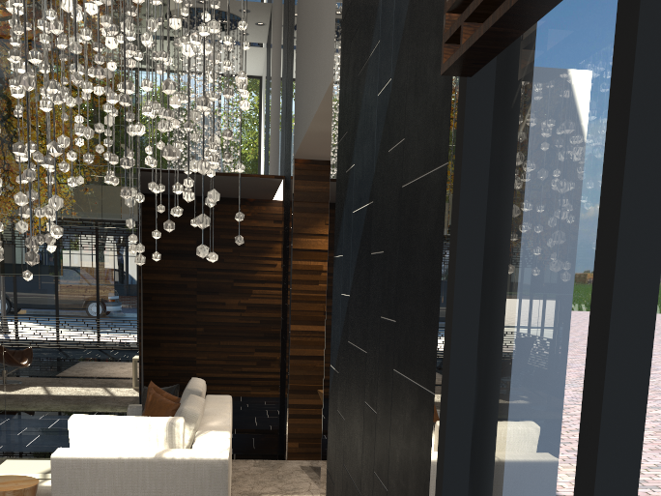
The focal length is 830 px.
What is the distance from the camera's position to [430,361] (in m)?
2.12

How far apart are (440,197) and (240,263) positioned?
33.1ft

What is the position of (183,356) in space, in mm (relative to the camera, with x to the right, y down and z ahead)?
(-2112, 1537, 11928)

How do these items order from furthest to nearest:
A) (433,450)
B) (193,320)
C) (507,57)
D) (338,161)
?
(193,320), (338,161), (433,450), (507,57)

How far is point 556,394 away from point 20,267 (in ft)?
24.6

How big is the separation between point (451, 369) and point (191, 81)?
25.9 feet

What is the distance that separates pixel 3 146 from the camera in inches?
317

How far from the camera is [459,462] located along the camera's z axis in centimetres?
169

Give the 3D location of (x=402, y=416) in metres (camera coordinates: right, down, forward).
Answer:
(0.21, 0.49, 2.43)

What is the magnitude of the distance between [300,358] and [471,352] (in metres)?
6.22

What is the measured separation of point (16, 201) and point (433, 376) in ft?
5.55

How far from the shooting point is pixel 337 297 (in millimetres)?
4149

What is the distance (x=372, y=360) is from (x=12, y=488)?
2.65 metres

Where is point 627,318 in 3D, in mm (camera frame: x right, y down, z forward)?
(349, 82, 979)

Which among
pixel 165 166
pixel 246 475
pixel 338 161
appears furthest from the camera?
pixel 165 166

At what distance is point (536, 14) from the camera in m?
1.32

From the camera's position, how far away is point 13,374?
8867mm

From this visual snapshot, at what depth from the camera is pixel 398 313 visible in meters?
2.58

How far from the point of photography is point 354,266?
142 inches

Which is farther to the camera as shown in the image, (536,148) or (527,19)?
(536,148)

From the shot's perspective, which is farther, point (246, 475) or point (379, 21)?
point (246, 475)

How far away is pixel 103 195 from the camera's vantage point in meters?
8.14

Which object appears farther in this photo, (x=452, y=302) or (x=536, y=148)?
(x=452, y=302)
